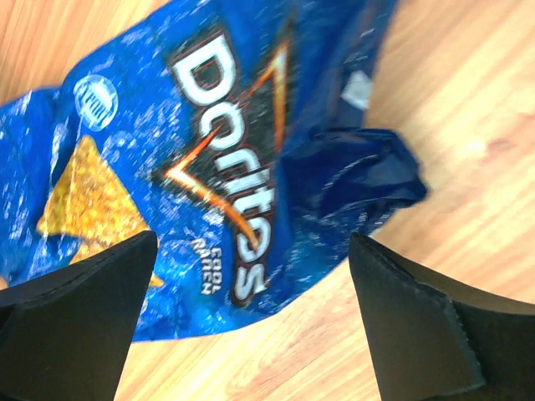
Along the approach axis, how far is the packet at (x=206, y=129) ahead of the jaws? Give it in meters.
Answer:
0.06
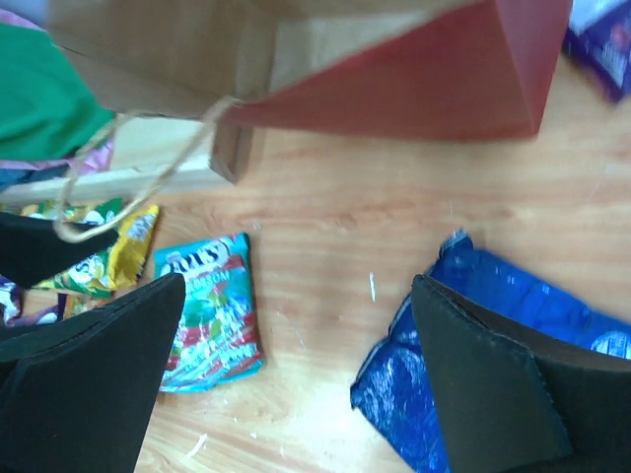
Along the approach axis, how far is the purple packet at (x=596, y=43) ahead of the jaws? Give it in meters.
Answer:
0.25
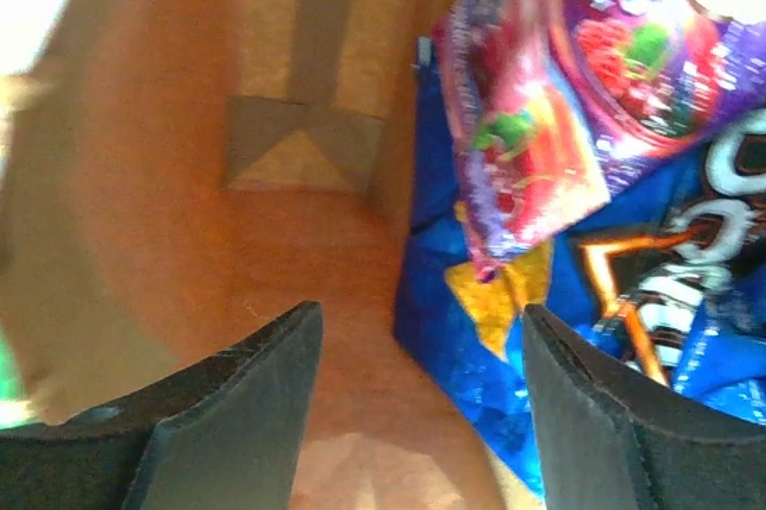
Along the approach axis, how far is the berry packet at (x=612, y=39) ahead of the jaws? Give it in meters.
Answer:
0.07
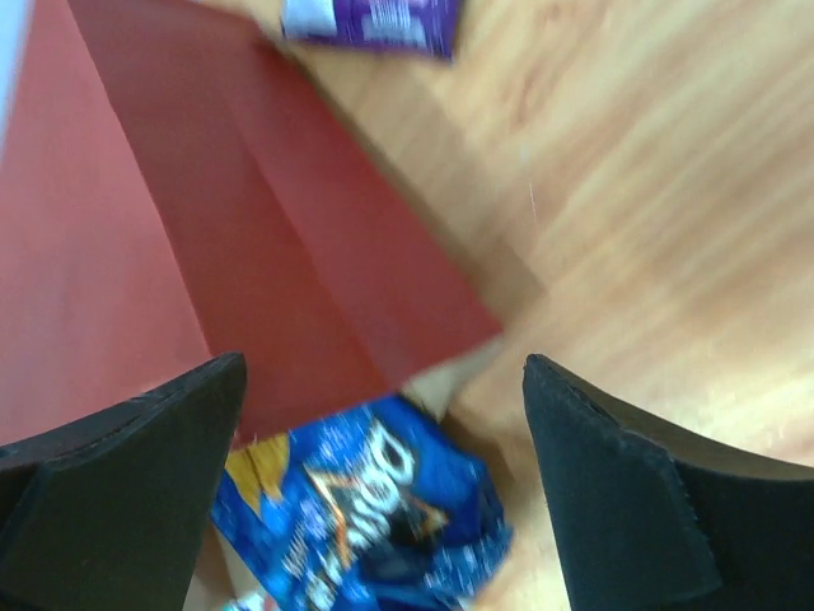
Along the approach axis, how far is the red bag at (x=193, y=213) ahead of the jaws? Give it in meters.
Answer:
0.06
